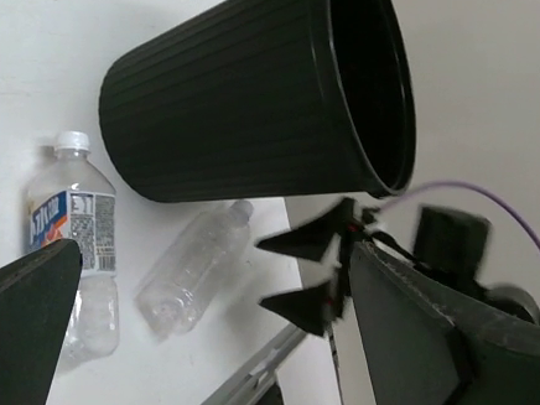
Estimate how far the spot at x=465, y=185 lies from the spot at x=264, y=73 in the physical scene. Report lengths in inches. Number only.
18.8

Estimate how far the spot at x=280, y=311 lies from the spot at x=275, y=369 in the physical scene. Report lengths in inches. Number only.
7.8

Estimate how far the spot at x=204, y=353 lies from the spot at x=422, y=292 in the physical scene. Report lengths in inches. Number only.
21.4

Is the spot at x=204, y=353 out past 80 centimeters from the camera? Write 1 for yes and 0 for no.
0

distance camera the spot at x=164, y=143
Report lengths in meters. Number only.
0.460

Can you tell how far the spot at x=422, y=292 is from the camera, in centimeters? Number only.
10.3

